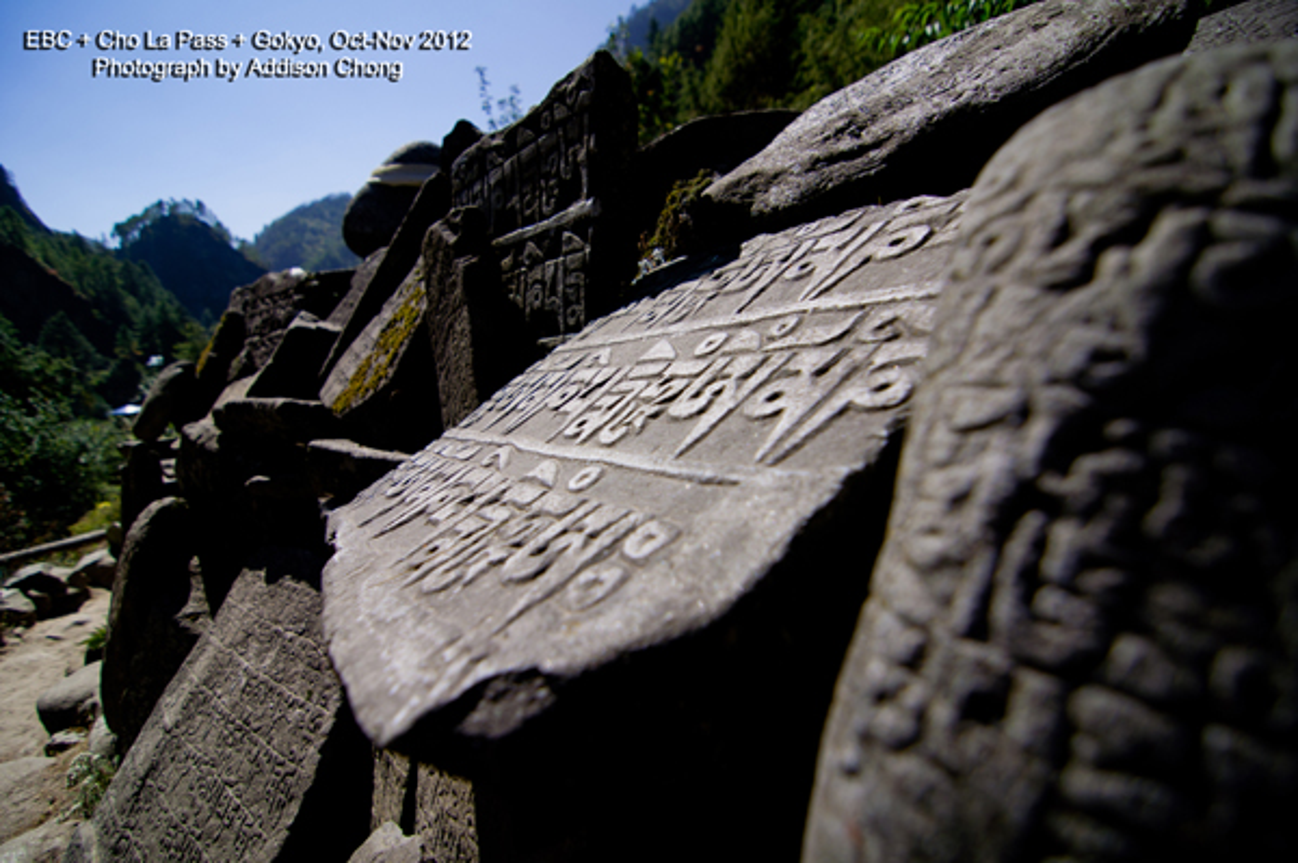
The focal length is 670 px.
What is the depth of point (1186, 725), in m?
0.305
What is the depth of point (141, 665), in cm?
104.1
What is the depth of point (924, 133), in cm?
68.6
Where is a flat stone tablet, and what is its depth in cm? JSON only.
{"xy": [632, 474], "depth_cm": 50.9}
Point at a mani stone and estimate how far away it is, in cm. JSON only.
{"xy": [561, 197], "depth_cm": 93.6}
